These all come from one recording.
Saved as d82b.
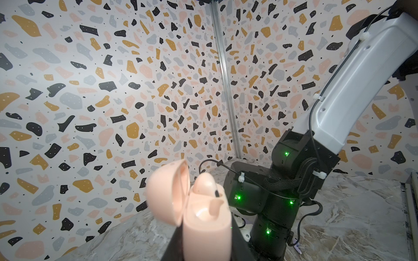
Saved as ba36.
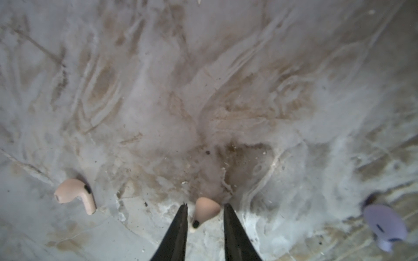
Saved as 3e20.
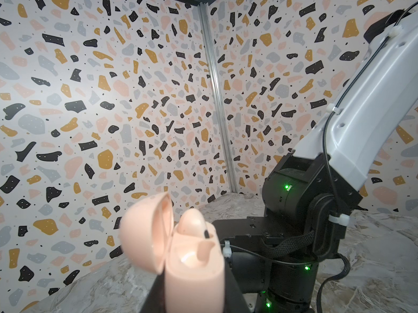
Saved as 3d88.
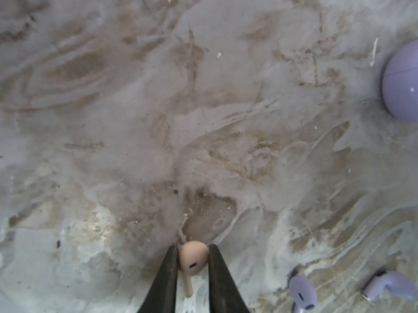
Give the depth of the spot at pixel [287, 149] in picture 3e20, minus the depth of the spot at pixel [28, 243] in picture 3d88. 761 millimeters
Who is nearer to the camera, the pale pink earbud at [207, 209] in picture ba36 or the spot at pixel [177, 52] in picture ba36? the spot at pixel [177, 52] in picture ba36
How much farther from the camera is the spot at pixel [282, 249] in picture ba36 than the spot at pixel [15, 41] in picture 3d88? 32 millimeters
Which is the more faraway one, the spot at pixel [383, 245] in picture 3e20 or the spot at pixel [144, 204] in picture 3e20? the spot at pixel [383, 245] in picture 3e20
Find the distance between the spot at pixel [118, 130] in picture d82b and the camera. 606 millimeters
